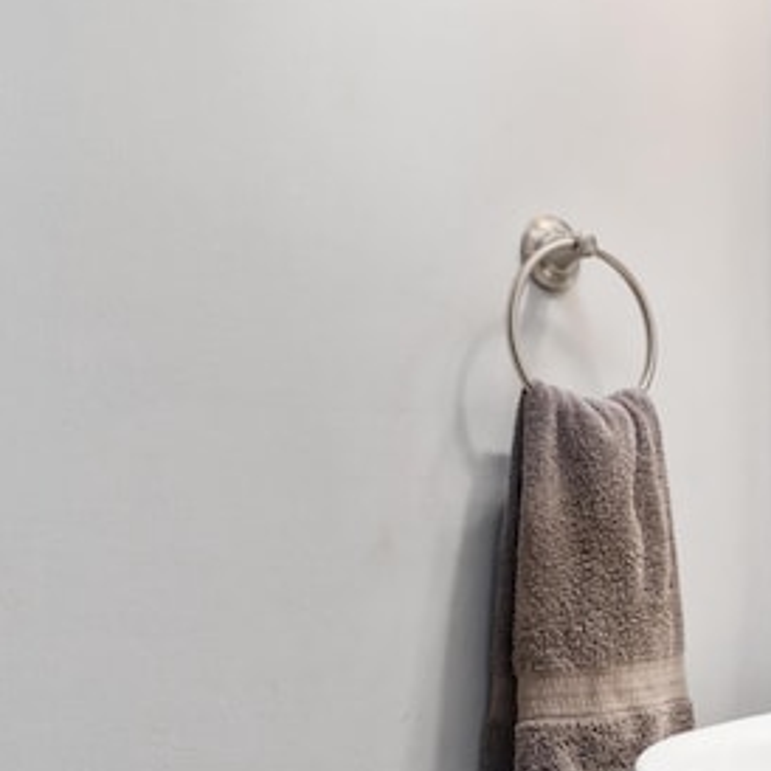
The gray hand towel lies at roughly 1.3 m from the camera.
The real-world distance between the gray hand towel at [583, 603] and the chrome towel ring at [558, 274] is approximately 0.3 m.
